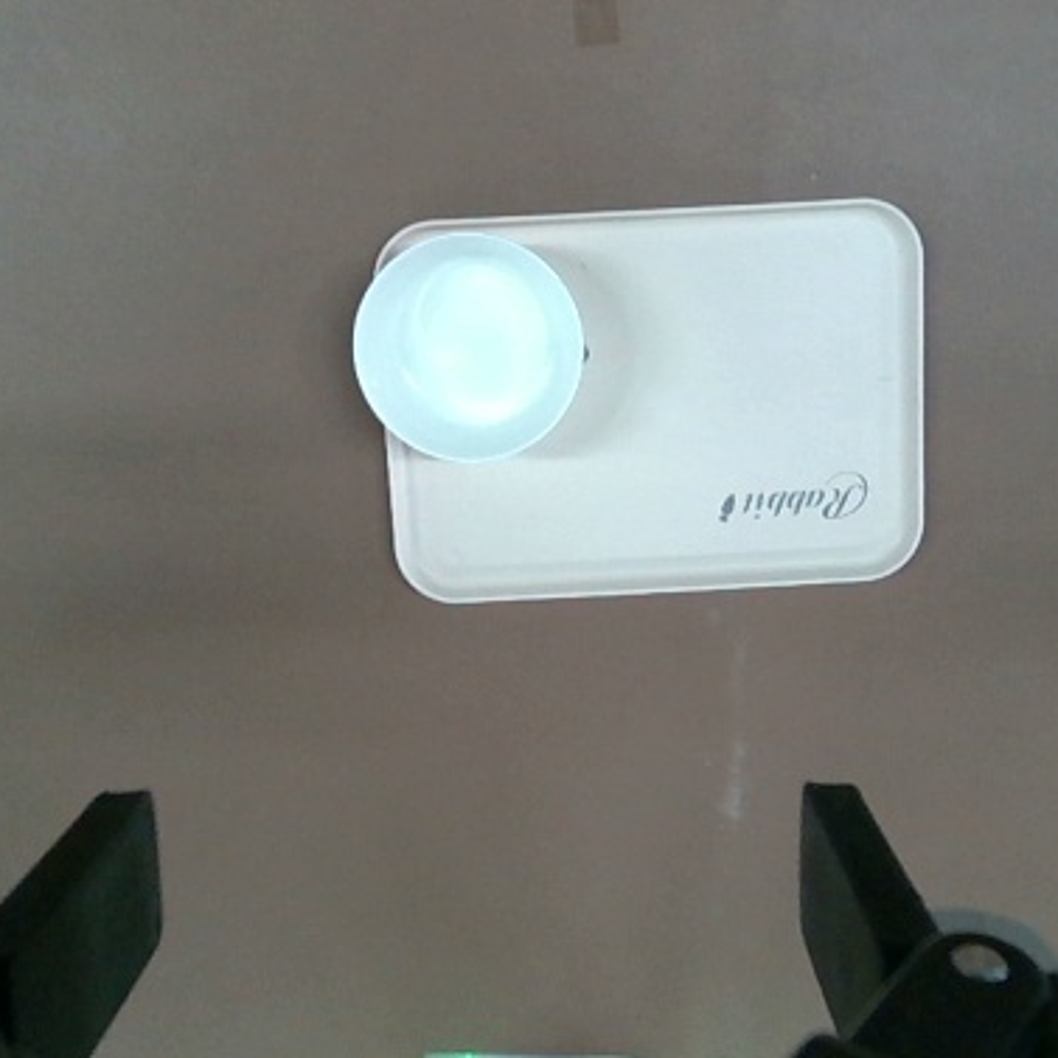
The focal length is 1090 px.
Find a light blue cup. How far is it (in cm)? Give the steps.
Location: (467, 335)
Edge pixels: (355, 347), (582, 347)
Size in the image = 582 - 355 = 227 px
Actual size ≈ 11.8 cm
Distance = focal length * actual size / size in the image = 1090 * 11.8 / 227 = 56.7 cm
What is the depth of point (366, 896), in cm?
66.3
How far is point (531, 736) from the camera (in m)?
0.649
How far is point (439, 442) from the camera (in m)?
0.578
